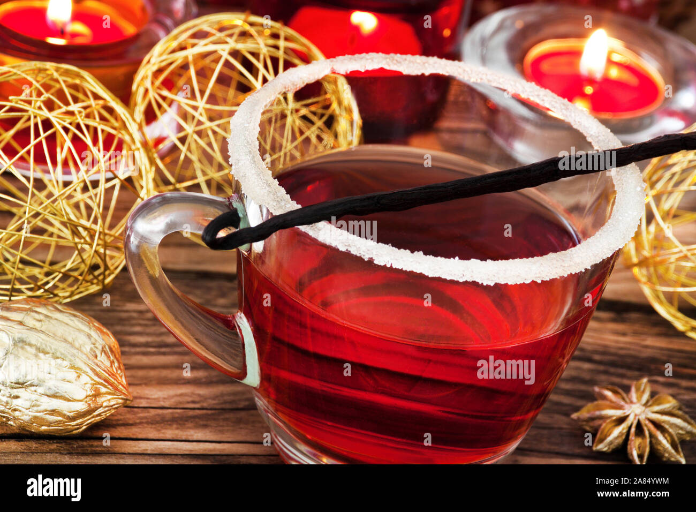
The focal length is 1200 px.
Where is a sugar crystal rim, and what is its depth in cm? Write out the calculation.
Position in the image: (425, 263)
Opposite edges: (230, 126), (640, 220)
Apparent span = sqrt((640 - 230)**2 + (220 - 126)**2) = 421 px
Physical span ~ 7.7 cm
Depth = focal length * physical span / apparent span = 1200 * 7.7 / 421 = 21.9 cm
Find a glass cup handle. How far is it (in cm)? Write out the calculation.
Position in the image: (174, 302)
Opposite edges: (146, 199), (251, 386)
Apparent span = sqrt((251 - 146)**2 + (386 - 199)**2) = 214 px
Physical span ~ 4.2 cm
Depth = focal length * physical span / apparent span = 1200 * 4.2 / 214 = 23.6 cm
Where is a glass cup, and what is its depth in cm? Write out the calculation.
Position in the image: (396, 291)
Opposite edges: (145, 301), (608, 273)
Apparent span = sqrt((608 - 145)**2 + (301 - 273)**2) = 464 px
Physical span ~ 8.8 cm
Depth = focal length * physical span / apparent span = 1200 * 8.8 / 464 = 22.8 cm
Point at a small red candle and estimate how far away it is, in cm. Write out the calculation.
Position in the image: (596, 75)
Opposite edges: (526, 55), (664, 96)
Apparent span = sqrt((664 - 526)**2 + (96 - 55)**2) = 144 px
Physical span ~ 4.3 cm
Depth = focal length * physical span / apparent span = 1200 * 4.3 / 144 = 35.8 cm
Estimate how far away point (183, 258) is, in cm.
30.3
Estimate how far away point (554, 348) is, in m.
0.229
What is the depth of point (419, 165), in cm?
27.1
